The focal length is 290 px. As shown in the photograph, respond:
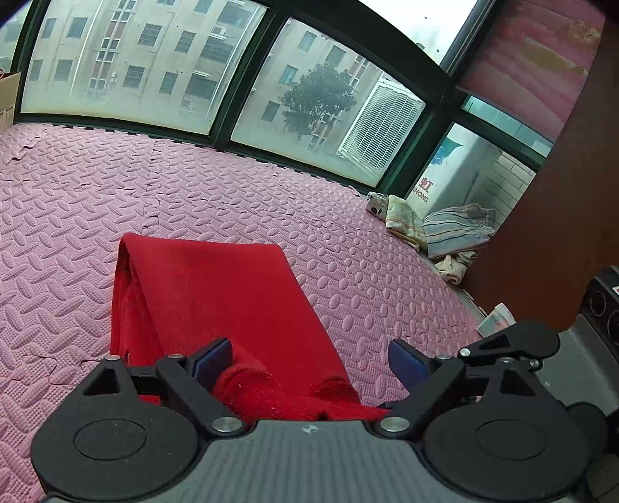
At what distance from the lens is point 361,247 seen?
1.818ft

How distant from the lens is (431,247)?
717 mm

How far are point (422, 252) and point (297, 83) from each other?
1.858ft

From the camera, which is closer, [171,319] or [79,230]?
[171,319]

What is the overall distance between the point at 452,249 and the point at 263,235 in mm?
506

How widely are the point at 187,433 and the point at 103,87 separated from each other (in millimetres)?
766

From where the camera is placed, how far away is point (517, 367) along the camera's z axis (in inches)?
3.03

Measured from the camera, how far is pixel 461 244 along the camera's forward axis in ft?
2.194

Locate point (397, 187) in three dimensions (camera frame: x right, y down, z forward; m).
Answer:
(0.315, -0.307, 0.982)

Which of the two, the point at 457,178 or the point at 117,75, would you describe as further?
the point at 457,178

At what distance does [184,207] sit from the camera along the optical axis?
38.7 centimetres

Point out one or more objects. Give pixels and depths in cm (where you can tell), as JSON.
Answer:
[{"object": "brown panel", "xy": [561, 201]}, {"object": "pink foam mat", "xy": [77, 217], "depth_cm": 26.2}, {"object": "red cloth", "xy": [217, 294]}, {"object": "window", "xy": [163, 70]}]

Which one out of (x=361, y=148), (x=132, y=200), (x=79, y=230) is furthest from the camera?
(x=361, y=148)

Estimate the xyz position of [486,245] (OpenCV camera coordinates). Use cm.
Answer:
(43.0, -6.6, 60.8)

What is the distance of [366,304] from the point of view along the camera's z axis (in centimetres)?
40.3

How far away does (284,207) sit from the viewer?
543mm

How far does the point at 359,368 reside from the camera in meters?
0.295
